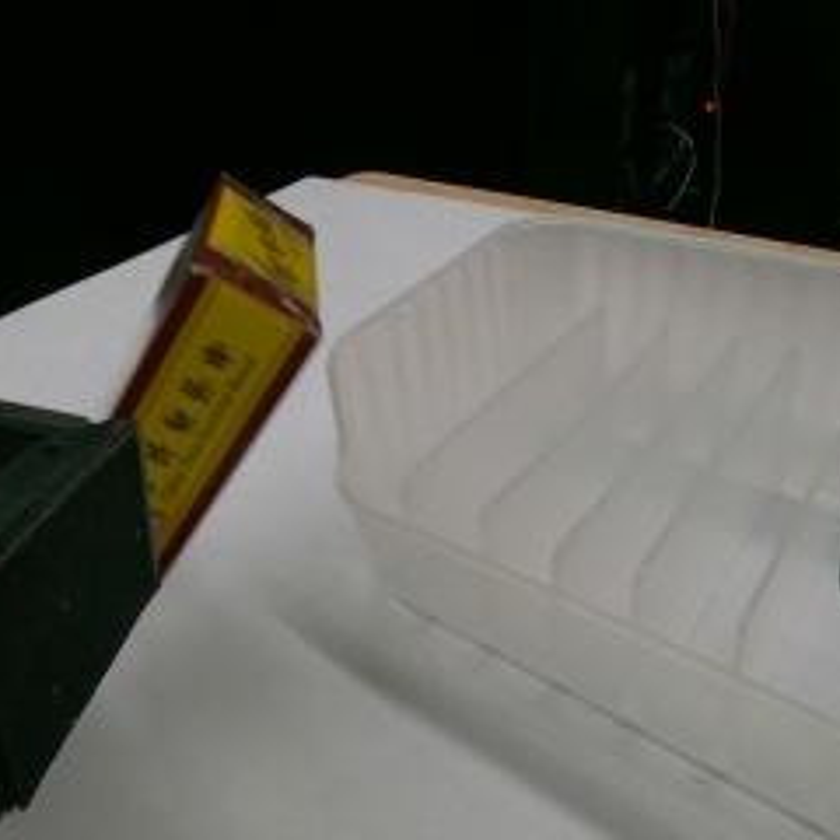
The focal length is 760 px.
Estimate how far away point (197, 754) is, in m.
0.230
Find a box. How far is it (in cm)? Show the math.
Position in the image: (236, 330)
Edge pixels: (147, 346), (267, 411)
Size in pixels = √((267 − 147)² + (411 − 346)²) = 136 px
Physical size ≈ 2.1 cm
Depth = focal length × physical size ÷ size in pixels = 760 × 2.1 ÷ 136 = 11.7 cm
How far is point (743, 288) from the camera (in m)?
0.266
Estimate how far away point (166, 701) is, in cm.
24.7
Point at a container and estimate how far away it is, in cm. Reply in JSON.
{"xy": [614, 393], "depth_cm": 25.7}
